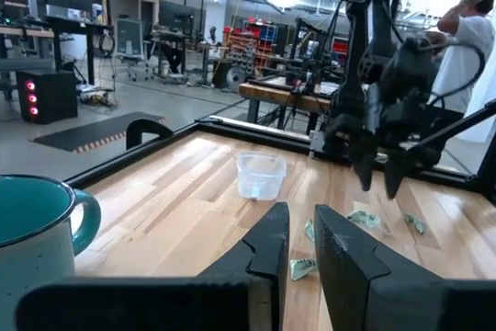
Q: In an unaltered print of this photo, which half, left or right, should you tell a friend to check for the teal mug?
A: left
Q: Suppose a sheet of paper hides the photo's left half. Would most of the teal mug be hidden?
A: yes
